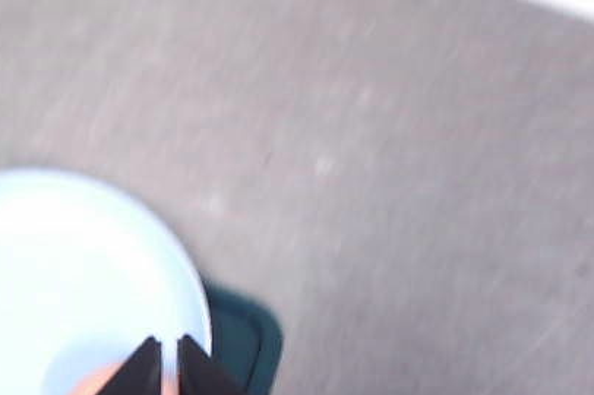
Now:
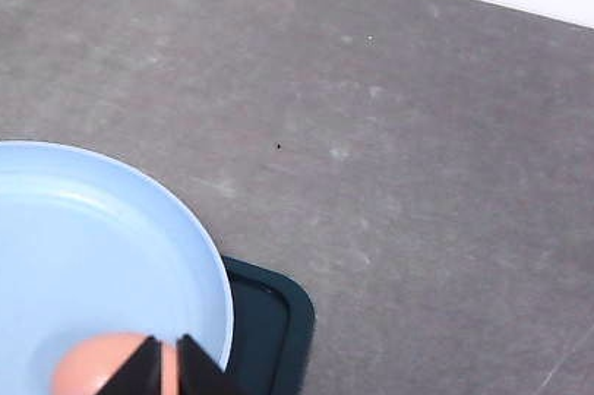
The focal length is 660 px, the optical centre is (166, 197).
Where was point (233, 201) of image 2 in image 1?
[221, 219]
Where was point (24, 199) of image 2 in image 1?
[32, 226]
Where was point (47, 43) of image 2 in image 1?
[54, 38]
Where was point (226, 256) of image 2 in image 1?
[208, 282]
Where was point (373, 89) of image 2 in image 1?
[365, 93]
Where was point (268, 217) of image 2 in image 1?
[252, 237]
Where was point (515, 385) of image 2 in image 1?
out of view
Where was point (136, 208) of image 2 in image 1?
[132, 238]
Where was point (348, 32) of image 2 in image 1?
[348, 24]
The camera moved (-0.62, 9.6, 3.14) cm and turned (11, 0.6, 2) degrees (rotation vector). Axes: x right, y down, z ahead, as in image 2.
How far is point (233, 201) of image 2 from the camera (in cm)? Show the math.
Match in image 1: (221, 219)
Lens distortion: small
Without the rotation = (221, 219) rotated by (-11, -0.6, -2) degrees = (218, 346)
Disparity in y = 346 - 201 = 145 px
Pixels from centre = 346 - 197 = 149 px
Depth = (focal length × move down - pixels from centre × move ahead) / disparity = (660 × 9.6 - 149 × 3.14) / 145 = (6336 - 467.86) / 145 = 5868.14 / 145 = 40.5 cm
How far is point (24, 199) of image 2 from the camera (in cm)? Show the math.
Match in image 1: (32, 226)
Lens distortion: small
Without the rotation = (32, 226) rotated by (-11, -0.6, -2) degrees = (24, 361)
Disparity in y = 361 - 199 = 162 px
Pixels from centre = 361 - 197 = 164 px
Depth = (focal length × move down - pixels from centre × move ahead) / disparity = (660 × 9.6 - 164 × 3.14) / 162 = (6336 - 514.96) / 162 = 5821.04 / 162 = 35.9 cm
